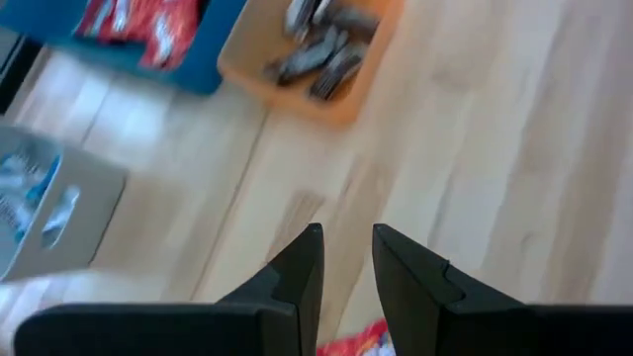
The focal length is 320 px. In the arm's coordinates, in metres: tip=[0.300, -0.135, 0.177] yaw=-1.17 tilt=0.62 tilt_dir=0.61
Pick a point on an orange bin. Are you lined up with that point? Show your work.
Orange bin: pixel (258, 44)
Going straight down, the gripper lands at: (361, 253)
Error right in the picture ≈ -0.095 m
Error up in the picture ≈ 0.204 m
Picture right, in the arm's axes = (cos(yaw), sin(yaw)) = (cos(-1.17), sin(-1.17)) = (0.390, -0.921)
Picture up, in the arm's axes = (-sin(yaw), cos(yaw)) = (0.921, 0.390)
Move = error right × picture right + error up × picture up = -0.095 × (0.390, -0.921) + 0.204 × (0.921, 0.390) = (0.151, 0.167) m
New position = tip + move = (0.300, -0.135) + (0.151, 0.167) = (0.451, 0.032) m
Distance to move = √(0.151² + 0.167²) = 0.225 m
Lined up (within 0.02 m)? 0.225 ≥ 0.02, so no
